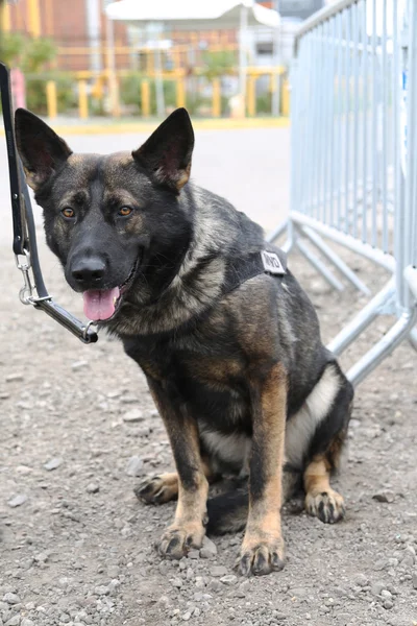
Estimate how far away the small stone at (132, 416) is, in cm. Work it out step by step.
Edges: (122, 417), (143, 414)
Real size: about 10.3 cm
Apparent size = sqrt((143 - 122)^2 + (417 - 414)^2) = 21 px
Focal length: about 770 px
Depth = focal length * real size / apparent size = 770 * 10.3 / 21 = 377.7 cm
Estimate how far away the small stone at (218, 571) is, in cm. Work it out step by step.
Edges: (209, 571), (227, 571)
Real size: about 6.0 cm
Apparent size = 227 - 209 = 18 px
Depth = focal length * real size / apparent size = 770 * 6.0 / 18 = 256.7 cm
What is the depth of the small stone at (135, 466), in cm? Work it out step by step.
Edges: (134, 456), (134, 477)
Real size: about 9.0 cm
Apparent size = 477 - 456 = 21 px
Depth = focal length * real size / apparent size = 770 * 9.0 / 21 = 330.0 cm
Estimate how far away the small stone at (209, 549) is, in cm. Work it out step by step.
Edges: (206, 536), (206, 558)
Real size: about 7.5 cm
Apparent size = 558 - 536 = 22 px
Depth = focal length * real size / apparent size = 770 * 7.5 / 22 = 262.5 cm
